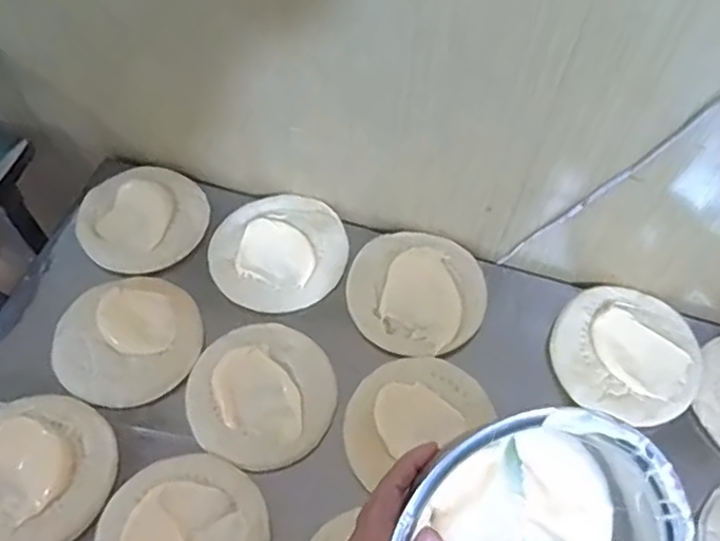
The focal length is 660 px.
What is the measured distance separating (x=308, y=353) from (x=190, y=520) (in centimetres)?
19.2

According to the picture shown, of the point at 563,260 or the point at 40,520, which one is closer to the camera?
the point at 40,520

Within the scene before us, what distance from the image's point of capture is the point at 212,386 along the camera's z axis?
0.65 meters

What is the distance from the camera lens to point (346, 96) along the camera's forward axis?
642 mm

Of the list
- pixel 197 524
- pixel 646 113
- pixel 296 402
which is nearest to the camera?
pixel 646 113

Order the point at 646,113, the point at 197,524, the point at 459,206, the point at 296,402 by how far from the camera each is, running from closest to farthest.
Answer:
the point at 646,113, the point at 197,524, the point at 296,402, the point at 459,206

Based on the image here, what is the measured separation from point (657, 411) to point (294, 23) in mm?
510

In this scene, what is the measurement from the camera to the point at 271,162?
75.9 centimetres

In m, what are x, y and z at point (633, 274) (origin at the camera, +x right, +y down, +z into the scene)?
(0.295, 0.004, 0.707)

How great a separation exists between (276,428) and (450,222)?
29.3 centimetres

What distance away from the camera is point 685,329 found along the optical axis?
713 mm

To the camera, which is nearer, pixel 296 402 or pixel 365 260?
pixel 296 402

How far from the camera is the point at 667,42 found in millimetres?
478

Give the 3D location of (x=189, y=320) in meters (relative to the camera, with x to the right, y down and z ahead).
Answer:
(-0.178, 0.052, 0.685)

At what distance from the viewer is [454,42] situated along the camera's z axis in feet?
1.78

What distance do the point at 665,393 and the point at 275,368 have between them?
0.39 metres

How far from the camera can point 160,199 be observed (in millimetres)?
759

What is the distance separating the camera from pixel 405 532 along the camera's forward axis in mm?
355

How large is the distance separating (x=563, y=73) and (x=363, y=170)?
25.5 centimetres

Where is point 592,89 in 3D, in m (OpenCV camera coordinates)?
(0.187, -0.145, 0.528)

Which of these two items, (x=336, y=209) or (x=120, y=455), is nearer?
(x=120, y=455)

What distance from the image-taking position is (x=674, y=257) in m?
0.67
